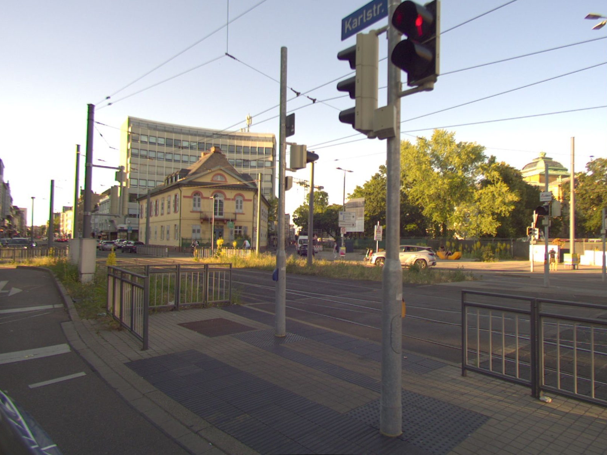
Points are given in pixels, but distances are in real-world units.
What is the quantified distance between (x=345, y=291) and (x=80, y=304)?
728 cm

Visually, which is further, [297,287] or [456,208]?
[456,208]

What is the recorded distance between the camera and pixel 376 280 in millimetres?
16376

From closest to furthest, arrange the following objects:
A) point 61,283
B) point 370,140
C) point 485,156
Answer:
point 370,140 → point 61,283 → point 485,156

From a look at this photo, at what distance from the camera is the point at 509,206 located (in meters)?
68.2

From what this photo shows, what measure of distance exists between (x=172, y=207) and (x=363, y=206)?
32.3 m

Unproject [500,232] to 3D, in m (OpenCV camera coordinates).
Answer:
(36.53, 0.95, 68.65)

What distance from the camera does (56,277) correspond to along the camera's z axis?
13863 millimetres

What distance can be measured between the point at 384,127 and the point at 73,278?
1277 centimetres

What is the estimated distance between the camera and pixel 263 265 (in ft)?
77.4

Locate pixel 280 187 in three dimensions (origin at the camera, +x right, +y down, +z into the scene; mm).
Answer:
(-362, -618, 5972)

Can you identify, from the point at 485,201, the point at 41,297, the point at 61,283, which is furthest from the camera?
the point at 485,201

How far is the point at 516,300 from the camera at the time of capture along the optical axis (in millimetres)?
10766

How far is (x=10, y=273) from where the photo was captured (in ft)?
59.0

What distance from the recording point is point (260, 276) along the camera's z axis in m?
17.2

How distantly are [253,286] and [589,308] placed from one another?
10.0 meters

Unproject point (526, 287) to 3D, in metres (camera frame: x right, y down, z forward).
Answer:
(8.44, 2.21, 13.99)

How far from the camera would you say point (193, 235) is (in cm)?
5127

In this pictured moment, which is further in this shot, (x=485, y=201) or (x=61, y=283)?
(x=485, y=201)

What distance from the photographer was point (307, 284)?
1450 cm

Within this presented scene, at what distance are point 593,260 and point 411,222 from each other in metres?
35.8

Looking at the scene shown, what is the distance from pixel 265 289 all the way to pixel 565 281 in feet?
51.6

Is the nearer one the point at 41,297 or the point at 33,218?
the point at 41,297
